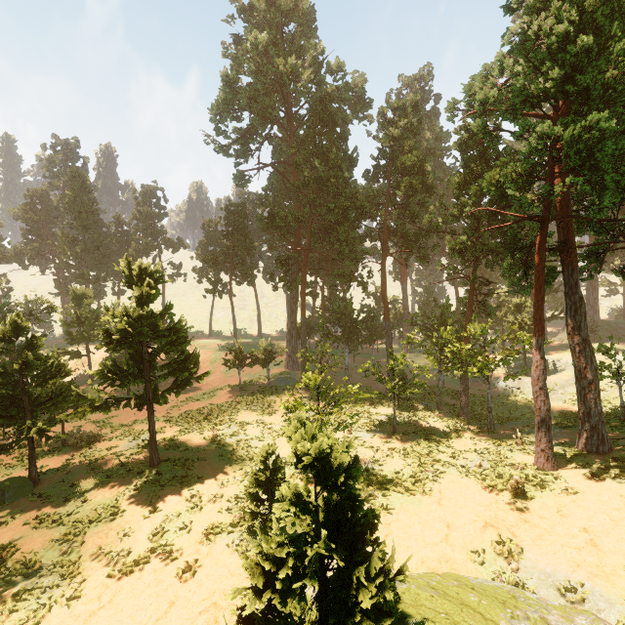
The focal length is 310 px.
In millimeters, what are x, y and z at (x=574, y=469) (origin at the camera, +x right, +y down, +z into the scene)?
(11839, 7077, 14109)

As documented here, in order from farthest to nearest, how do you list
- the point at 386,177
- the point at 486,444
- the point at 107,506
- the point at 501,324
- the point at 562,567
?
the point at 501,324 > the point at 386,177 > the point at 486,444 > the point at 107,506 > the point at 562,567

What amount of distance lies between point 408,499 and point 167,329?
14833 mm

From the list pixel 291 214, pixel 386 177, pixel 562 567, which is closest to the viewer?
pixel 562 567

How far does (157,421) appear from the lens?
2684cm

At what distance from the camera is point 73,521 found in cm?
1345

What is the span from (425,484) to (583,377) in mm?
9633

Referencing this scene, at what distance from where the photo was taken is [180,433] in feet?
78.0

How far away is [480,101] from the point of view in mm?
13336

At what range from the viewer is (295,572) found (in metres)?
4.93

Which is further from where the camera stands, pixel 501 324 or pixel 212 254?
pixel 212 254

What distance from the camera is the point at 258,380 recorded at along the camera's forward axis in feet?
120

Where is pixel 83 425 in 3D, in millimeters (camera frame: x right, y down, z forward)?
(-20015, 9858, 27312)

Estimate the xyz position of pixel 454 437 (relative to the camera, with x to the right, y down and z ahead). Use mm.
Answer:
(9030, 7975, 19859)

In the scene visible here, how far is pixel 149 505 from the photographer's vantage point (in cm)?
1429

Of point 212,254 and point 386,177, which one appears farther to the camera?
point 212,254

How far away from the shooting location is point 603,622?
22.0ft

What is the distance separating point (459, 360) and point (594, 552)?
1584 centimetres

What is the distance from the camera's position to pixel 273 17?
32.6 m

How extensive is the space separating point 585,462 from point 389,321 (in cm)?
1856

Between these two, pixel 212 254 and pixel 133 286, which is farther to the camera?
pixel 212 254

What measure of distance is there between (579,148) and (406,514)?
51.1ft

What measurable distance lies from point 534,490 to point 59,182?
280ft
